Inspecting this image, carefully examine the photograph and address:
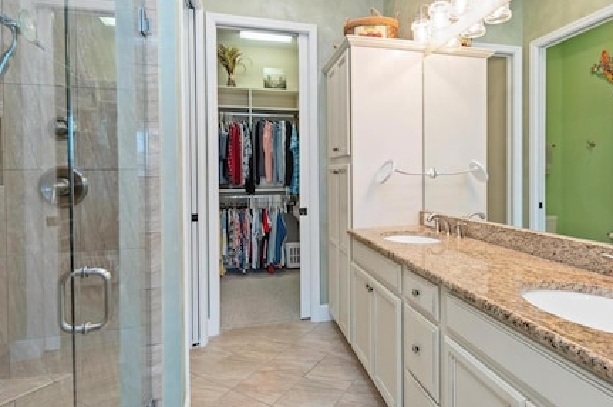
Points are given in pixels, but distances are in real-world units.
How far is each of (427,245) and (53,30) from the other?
189 centimetres

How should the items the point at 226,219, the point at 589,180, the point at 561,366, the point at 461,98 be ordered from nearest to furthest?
1. the point at 561,366
2. the point at 589,180
3. the point at 461,98
4. the point at 226,219

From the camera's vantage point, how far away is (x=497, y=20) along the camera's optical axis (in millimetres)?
1619

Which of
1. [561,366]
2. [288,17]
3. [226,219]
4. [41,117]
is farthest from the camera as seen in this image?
[226,219]

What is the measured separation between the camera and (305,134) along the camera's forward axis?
9.42 feet

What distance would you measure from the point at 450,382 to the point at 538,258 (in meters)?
0.64

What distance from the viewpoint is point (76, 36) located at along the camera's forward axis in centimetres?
140

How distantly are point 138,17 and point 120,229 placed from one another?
909 millimetres

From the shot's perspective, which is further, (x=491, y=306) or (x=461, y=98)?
(x=461, y=98)

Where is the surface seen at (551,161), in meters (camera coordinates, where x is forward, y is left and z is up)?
(1.39, -1.04, 0.18)

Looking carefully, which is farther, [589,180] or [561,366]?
[589,180]

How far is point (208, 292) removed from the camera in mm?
2799

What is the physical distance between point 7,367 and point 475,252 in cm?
196

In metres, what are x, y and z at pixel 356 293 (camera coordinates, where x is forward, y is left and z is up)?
(2.24, -0.32, -0.55)

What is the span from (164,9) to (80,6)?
0.32 meters

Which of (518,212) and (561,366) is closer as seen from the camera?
(561,366)

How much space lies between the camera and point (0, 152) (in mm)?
1429

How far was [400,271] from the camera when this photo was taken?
5.23ft

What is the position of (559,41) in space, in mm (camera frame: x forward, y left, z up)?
(1280, -1022, 651)

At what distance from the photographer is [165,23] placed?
1.58 meters

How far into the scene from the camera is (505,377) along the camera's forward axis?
0.94m

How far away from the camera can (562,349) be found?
723mm

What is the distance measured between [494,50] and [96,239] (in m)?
2.05
